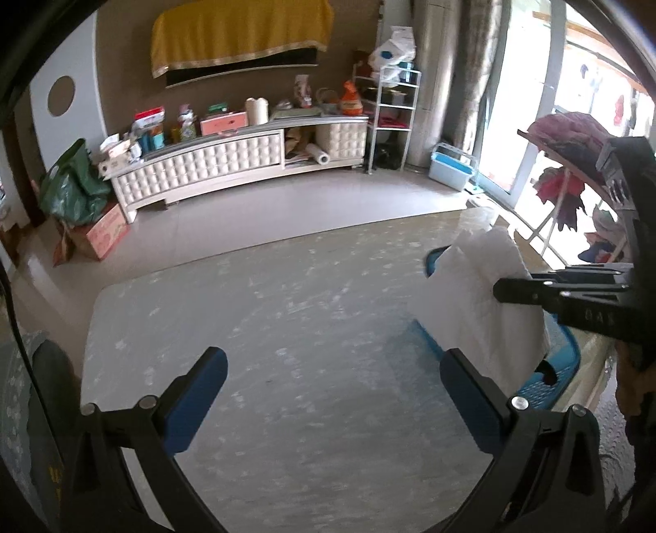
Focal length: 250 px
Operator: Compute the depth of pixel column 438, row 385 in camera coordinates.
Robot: approximately 33.1 centimeters
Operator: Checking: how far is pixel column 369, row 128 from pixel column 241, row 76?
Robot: approximately 95.8 centimeters
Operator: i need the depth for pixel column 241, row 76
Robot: approximately 118.2 centimeters
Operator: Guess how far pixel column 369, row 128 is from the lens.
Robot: approximately 152.9 centimeters
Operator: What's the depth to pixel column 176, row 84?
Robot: approximately 101.2 centimeters
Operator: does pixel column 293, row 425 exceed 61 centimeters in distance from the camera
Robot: no
